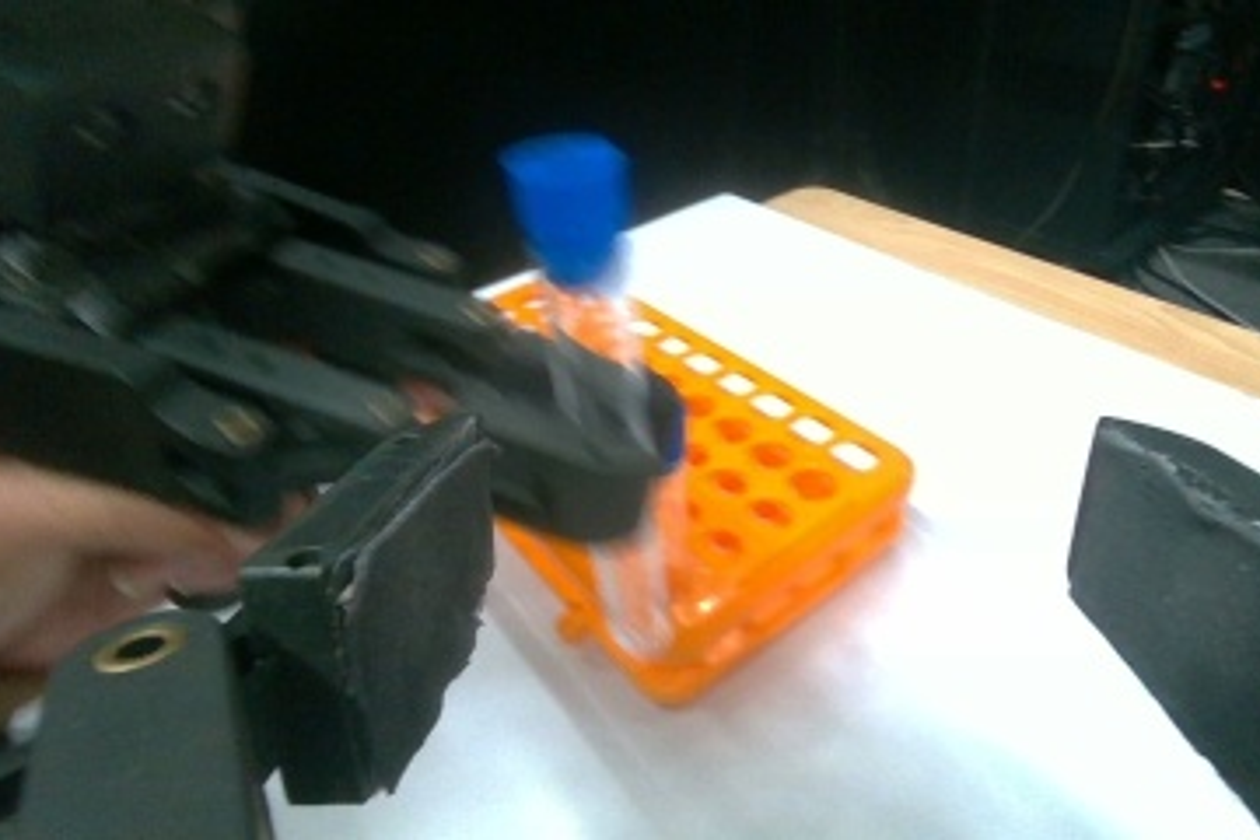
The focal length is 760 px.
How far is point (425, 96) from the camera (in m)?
0.999
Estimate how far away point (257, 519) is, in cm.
12.5
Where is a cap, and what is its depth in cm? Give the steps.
Location: (565, 166)
Opposite edges: (565, 134), (565, 285)
Apparent size = 285 - 134 = 151 px
Real size ≈ 2.1 cm
Distance = focal length · real size / apparent size = 760 · 2.1 / 151 = 10.6 cm
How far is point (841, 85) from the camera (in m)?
1.491
